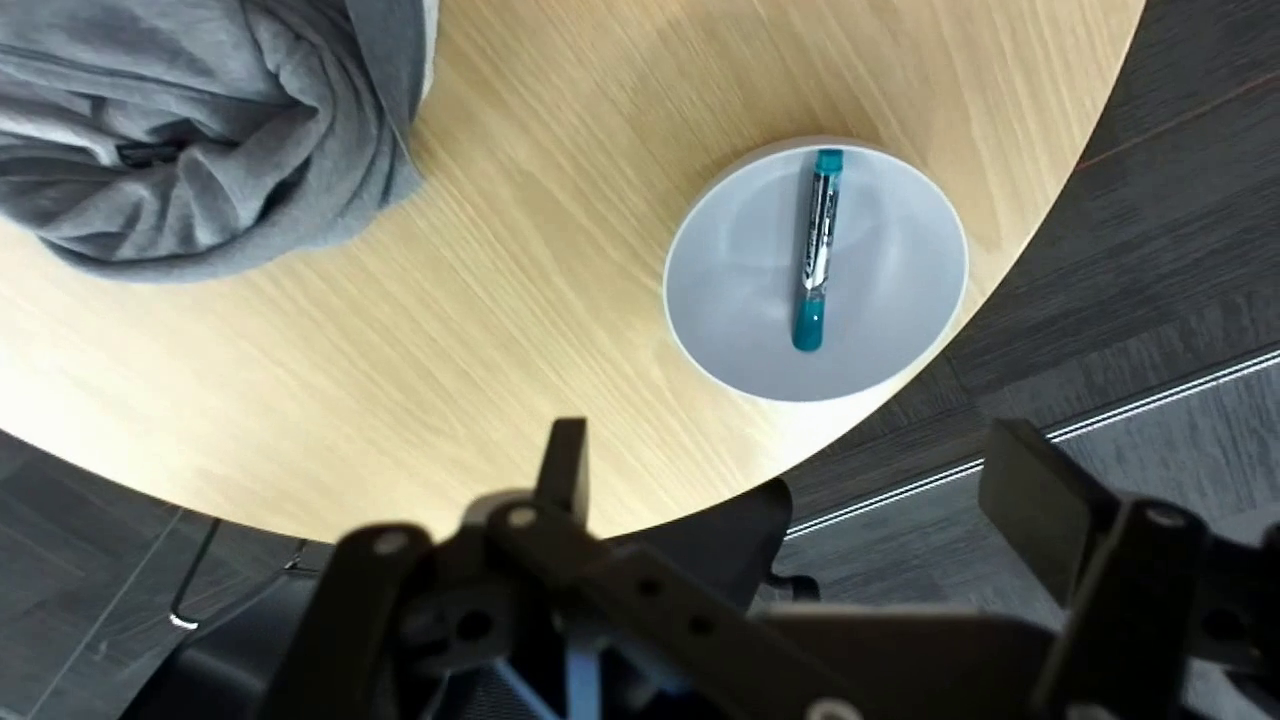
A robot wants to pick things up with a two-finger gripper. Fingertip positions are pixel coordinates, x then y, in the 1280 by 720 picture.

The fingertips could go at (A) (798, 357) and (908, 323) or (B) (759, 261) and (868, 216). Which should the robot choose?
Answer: B

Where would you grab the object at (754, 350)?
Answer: [[782, 244], [848, 225]]

